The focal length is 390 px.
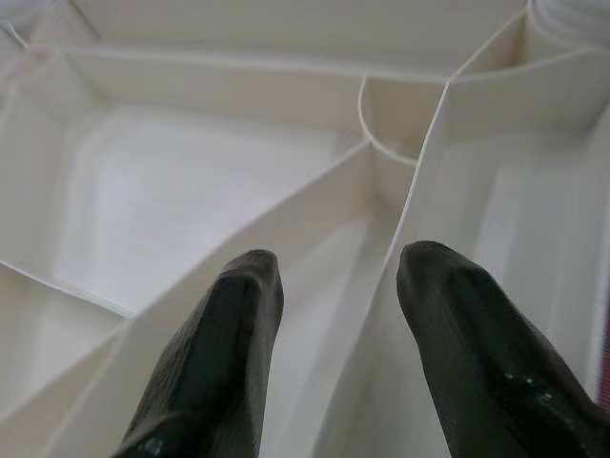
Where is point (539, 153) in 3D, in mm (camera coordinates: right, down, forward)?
(80, -27, 134)

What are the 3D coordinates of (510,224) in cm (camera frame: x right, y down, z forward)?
(7.0, -0.2, 13.3)

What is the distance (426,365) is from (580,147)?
9.8 centimetres

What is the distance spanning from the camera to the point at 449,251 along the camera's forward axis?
0.278 feet

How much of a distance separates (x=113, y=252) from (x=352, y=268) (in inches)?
4.17

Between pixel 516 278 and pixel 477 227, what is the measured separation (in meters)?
0.022

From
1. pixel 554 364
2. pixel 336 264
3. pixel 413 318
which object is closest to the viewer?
pixel 554 364

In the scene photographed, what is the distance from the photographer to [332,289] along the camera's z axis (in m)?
0.139

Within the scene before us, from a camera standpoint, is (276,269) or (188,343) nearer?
(188,343)

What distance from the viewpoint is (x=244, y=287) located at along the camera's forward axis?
2.82 inches

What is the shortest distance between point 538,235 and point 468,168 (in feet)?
0.114

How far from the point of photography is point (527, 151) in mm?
138

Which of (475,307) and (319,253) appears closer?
(475,307)

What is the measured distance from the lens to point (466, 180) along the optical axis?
143 mm

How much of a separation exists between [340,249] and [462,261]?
71mm

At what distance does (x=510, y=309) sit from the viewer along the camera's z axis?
6.6cm

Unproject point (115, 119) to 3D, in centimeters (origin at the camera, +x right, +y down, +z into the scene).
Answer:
(-11.1, -6.4, 22.6)

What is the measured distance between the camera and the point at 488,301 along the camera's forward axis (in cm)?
6.6

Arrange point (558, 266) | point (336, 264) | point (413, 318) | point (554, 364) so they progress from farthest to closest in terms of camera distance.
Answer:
point (336, 264) → point (558, 266) → point (413, 318) → point (554, 364)

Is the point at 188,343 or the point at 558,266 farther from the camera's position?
the point at 558,266

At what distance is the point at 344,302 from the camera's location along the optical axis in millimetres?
132

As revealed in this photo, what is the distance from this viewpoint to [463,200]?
140mm
